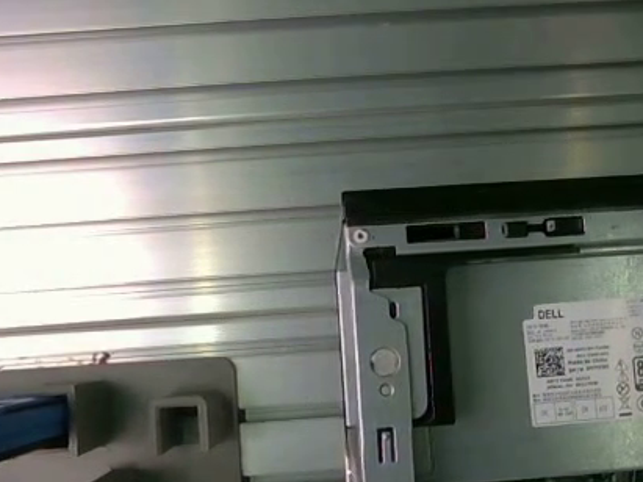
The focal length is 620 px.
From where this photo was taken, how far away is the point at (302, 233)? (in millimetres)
380
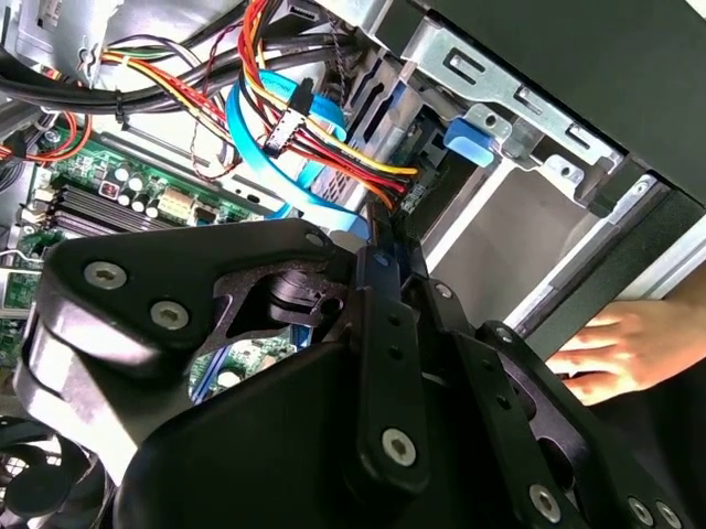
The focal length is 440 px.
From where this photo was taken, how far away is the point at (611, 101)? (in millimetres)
125
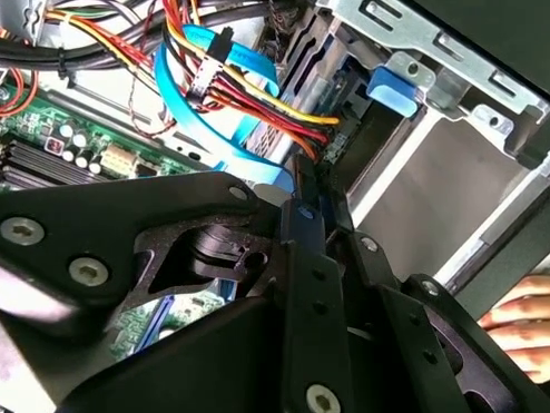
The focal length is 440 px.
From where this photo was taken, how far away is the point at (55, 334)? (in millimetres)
68
